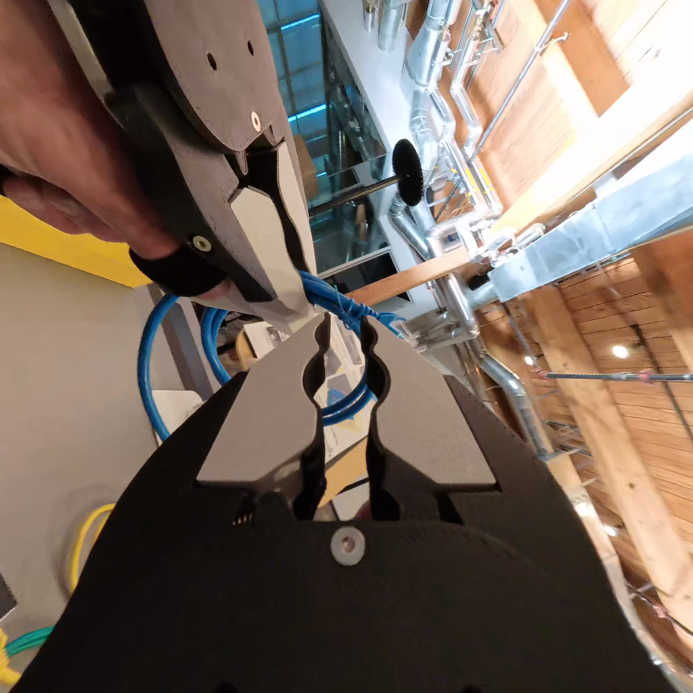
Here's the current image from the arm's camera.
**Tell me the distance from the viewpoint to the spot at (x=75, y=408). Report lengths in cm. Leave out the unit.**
33.7

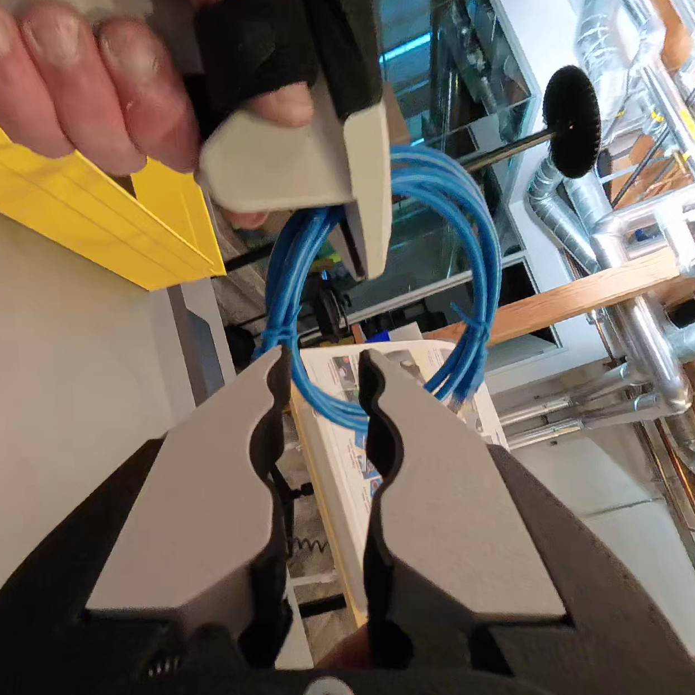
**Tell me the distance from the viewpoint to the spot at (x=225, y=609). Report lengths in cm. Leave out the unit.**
6.2

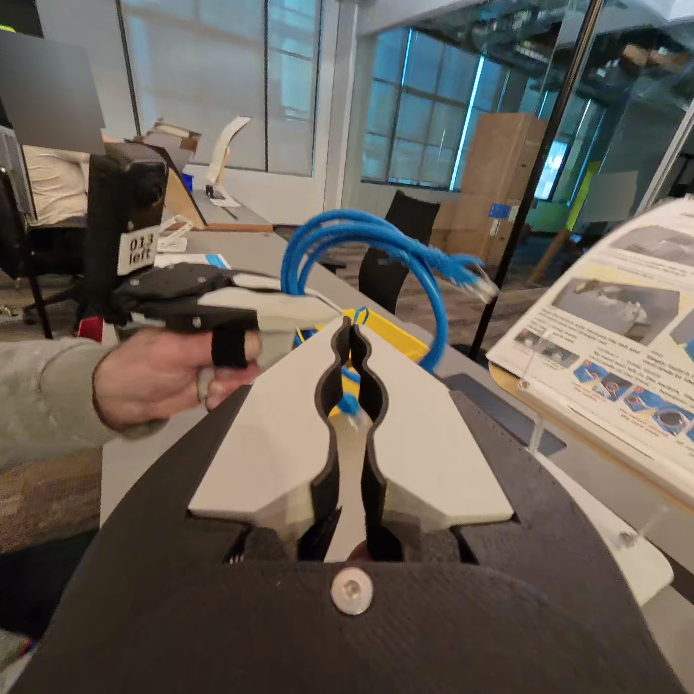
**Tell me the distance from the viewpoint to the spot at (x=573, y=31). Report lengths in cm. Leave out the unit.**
332.4

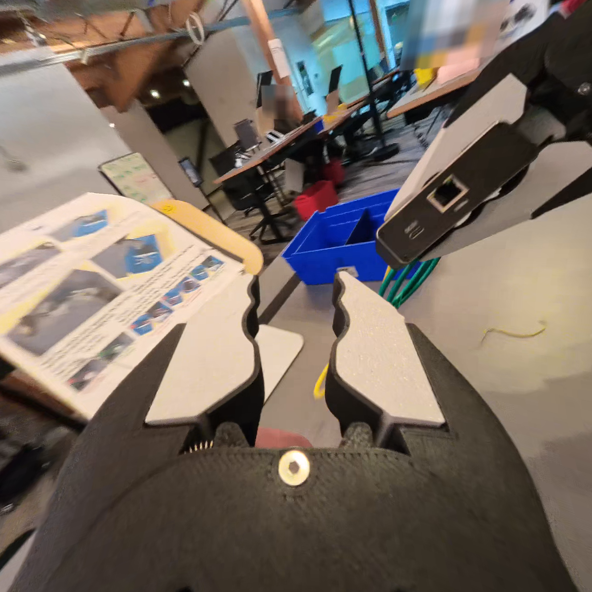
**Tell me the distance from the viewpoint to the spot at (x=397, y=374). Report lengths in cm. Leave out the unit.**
7.3

